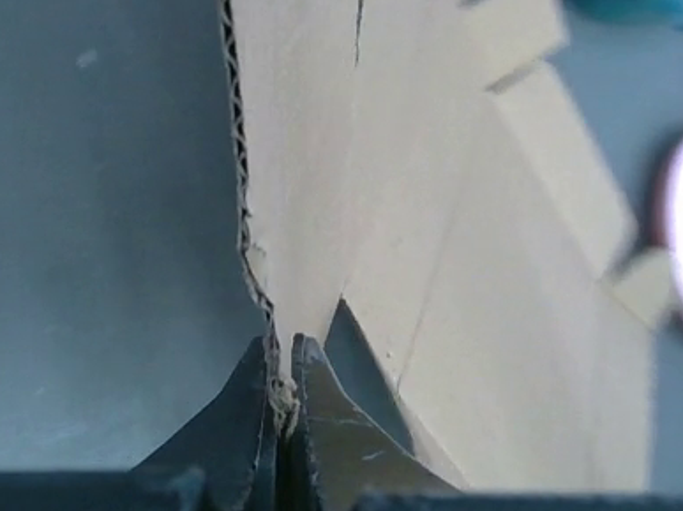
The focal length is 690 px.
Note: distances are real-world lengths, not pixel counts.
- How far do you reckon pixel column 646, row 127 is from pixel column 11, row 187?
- approximately 51.3 centimetres
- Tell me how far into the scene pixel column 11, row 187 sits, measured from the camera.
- approximately 29.4 centimetres
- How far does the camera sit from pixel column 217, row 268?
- approximately 35.0 centimetres
